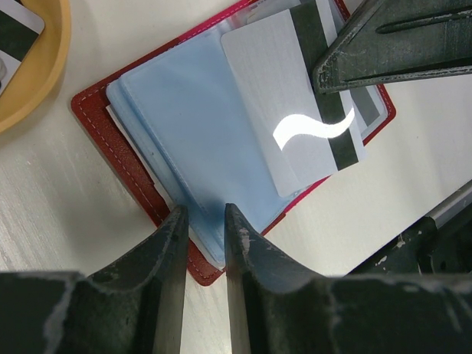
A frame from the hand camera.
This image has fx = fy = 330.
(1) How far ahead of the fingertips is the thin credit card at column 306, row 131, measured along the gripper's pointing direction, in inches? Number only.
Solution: 1.6
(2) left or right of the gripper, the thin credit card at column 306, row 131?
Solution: right
